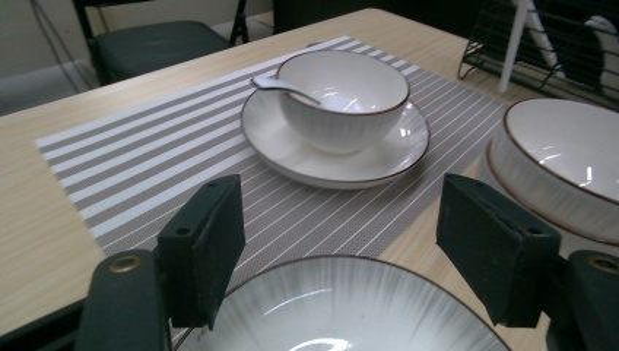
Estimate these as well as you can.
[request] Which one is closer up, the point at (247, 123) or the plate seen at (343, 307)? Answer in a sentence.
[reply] Measured from the camera, the closer of the point at (247, 123) and the plate seen at (343, 307) is the plate seen at (343, 307).
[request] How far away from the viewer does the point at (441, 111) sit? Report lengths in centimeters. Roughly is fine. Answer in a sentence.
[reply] The range from the camera to the point at (441, 111) is 39 centimeters.
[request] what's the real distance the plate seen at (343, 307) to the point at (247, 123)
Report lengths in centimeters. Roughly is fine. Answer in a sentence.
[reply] The real-world distance between the plate seen at (343, 307) and the point at (247, 123) is approximately 19 centimeters.
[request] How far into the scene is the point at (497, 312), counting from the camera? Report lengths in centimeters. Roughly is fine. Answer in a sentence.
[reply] From the lens, the point at (497, 312) is about 7 centimeters away.
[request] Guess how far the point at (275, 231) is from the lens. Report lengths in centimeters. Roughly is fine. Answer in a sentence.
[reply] From where the picture was taken, the point at (275, 231) is about 25 centimeters away.
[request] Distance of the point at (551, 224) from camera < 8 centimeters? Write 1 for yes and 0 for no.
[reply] 0
